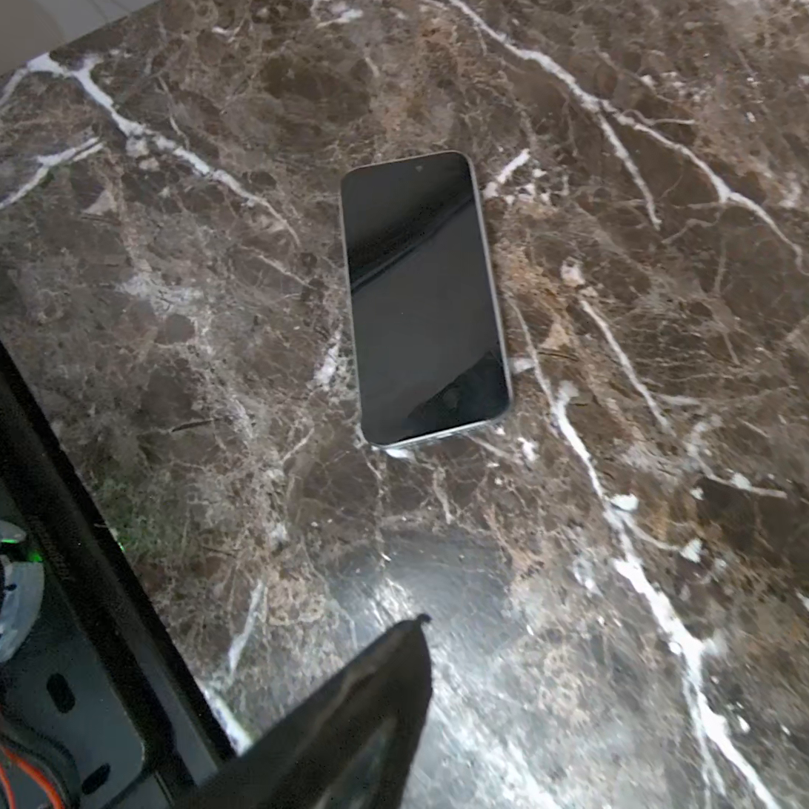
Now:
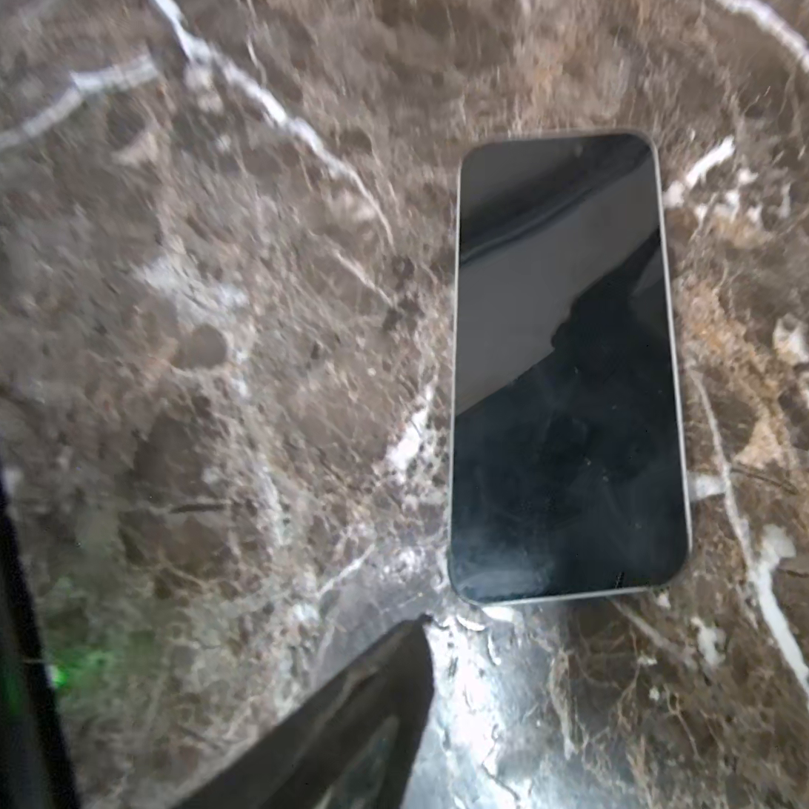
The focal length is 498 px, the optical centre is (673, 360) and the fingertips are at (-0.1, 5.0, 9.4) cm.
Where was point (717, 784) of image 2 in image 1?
[538, 521]
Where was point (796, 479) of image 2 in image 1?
[578, 352]
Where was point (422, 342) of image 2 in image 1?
[329, 305]
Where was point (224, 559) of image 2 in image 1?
[215, 452]
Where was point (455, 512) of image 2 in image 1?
[362, 400]
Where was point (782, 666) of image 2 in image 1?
[573, 454]
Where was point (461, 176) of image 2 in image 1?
[342, 195]
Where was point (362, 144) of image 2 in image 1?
[268, 181]
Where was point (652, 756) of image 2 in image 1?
[499, 513]
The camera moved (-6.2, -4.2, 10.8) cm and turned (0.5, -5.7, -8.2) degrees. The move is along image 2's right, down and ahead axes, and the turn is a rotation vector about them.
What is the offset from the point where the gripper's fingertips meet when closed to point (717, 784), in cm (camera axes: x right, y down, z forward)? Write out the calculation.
Match in image 1: (538, 521)
Lens distortion: small
Without the rotation = (538, 521) rotated by (-0.5, 5.7, 8.2) degrees = (568, 505)
Shift in y = 505 - 784 = -279 px
Pixels from centre = 505 - 360 = 145 px
Depth = (focal length * move down - pixels from centre * move ahead) / shift = (498 * (-4.2) - 145 * 10.8) / (-279) = (-2091.6 - 1566) / (-279) = -3657.6 / (-279) = 13.1 cm
Right of the camera ≈ 1.2 cm
Down from the camera ≈ 10.5 cm
From the fingertips = (right, down, depth) - fingertips = (1.2, 10.5, 13.1) - (-0.1, 5.0, 9.4) = (1.3, 5.5, 3.7) cm
Between the fingers? no
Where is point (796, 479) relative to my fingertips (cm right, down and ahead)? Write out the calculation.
Match in image 1: (578, 352)
Lens distortion: small
Without the rotation = (578, 352) rotated by (-0.5, 5.7, 8.2) degrees = (630, 347)
Shift in x = 630 - 796 = -166 px
Pixels from centre = 630 - 673 = -43 px
Depth = (focal length * move right - pixels from centre * move ahead) / shift = (498 * (-6.2) - (-43) * 10.8) / (-166) = (-3087.6 - (-464.4)) / (-166) = -2623.2 / (-166) = 15.8 cm
Right of the camera ≈ 3.9 cm
Down from the camera ≈ 3.5 cm
From the fingertips = (right, down, depth) - fingertips = (3.9, 3.5, 15.8) - (-0.1, 5.0, 9.4) = (4.0, -1.5, 6.4) cm
Between the fingers? no
